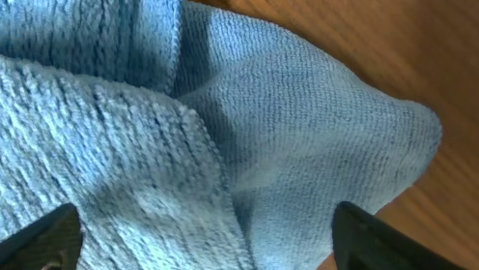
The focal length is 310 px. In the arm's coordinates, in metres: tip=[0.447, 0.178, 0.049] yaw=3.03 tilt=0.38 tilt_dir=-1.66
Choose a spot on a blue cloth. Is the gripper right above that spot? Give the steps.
Blue cloth: at (106, 97)
Going straight down, the gripper lands at: (202, 203)
Gap right in the image ≈ -0.031 m
Gap up in the image ≈ 0.039 m
Image right, in the arm's axes = (cos(yaw), sin(yaw)) = (cos(3.03), sin(3.03)) = (-0.994, 0.111)
Image up, in the arm's axes = (-sin(yaw), cos(yaw)) = (-0.111, -0.994)
Move = gap right * image right + gap up * image up = -0.031 * (-0.994, 0.111) + 0.039 * (-0.111, -0.994) = (0.026, -0.042) m
New position = tip + move = (0.447, 0.178) + (0.026, -0.042) = (0.473, 0.136) m
Length of the move = sqrt(0.026^2 + (-0.042)^2) = 0.049 m
Lined up (within 0.02 m)? 0.049 >= 0.02, so no
